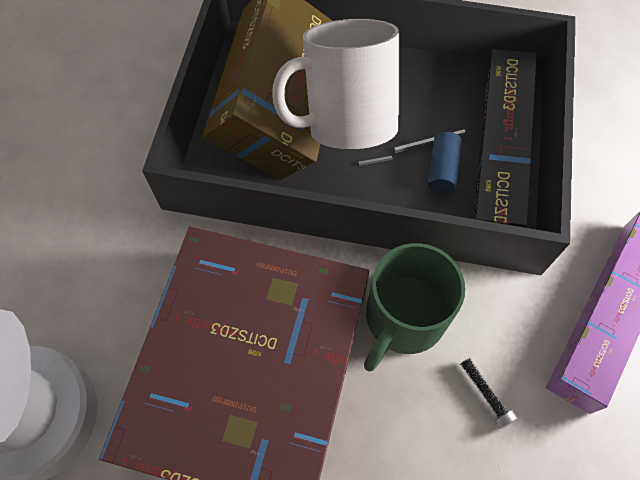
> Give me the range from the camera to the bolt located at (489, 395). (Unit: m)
Approximately 0.534 m
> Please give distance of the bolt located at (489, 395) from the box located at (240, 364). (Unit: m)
Approximately 0.217 m
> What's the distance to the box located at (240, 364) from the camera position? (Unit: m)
Approximately 0.493 m
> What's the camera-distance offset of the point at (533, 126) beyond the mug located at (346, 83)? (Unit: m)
Approximately 0.149 m
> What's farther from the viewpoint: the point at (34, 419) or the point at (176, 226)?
The point at (176, 226)
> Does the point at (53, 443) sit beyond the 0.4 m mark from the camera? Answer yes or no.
Yes
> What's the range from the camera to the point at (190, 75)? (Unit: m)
Approximately 0.616 m
